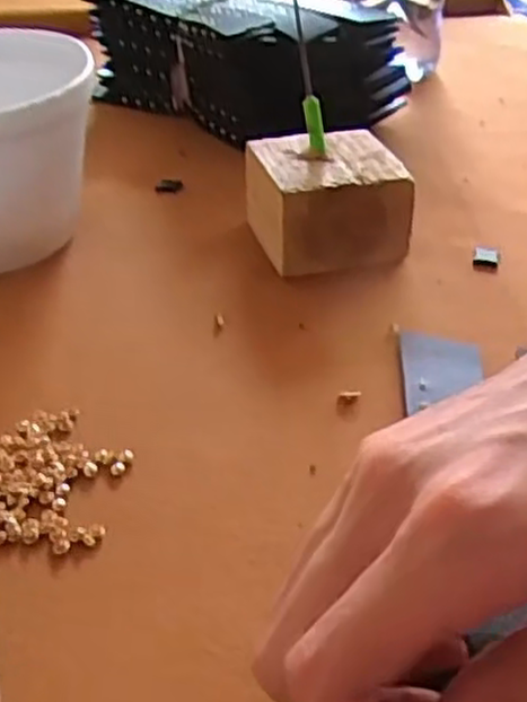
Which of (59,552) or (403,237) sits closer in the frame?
(59,552)

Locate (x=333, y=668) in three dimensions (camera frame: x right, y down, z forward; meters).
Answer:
(0.013, 0.061, 0.162)

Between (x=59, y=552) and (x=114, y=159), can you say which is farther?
(x=114, y=159)

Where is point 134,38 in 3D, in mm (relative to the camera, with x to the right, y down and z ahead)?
(-84, -204, 551)

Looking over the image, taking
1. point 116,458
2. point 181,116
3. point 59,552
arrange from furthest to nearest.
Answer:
point 181,116 → point 116,458 → point 59,552

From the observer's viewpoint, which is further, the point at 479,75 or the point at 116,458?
the point at 479,75

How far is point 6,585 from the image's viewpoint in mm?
241

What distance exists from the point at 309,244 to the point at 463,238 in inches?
3.14

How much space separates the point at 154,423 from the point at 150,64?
33.4cm

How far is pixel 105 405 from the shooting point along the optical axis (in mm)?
306

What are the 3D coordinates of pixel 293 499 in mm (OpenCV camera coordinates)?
(10, 47, 267)

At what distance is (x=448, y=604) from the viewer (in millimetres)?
156

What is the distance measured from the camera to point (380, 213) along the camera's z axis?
0.374 metres

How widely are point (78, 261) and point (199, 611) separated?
21.4 centimetres

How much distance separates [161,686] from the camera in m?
0.214

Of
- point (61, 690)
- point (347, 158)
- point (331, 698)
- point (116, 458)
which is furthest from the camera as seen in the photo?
point (347, 158)

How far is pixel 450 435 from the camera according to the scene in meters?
0.181

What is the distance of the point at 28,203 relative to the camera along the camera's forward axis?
0.371 metres

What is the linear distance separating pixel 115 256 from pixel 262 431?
149 mm

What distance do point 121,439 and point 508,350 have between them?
15.1 cm

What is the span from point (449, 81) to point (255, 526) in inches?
17.04

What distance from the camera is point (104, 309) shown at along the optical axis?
36.2cm

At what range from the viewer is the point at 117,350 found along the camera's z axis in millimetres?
337
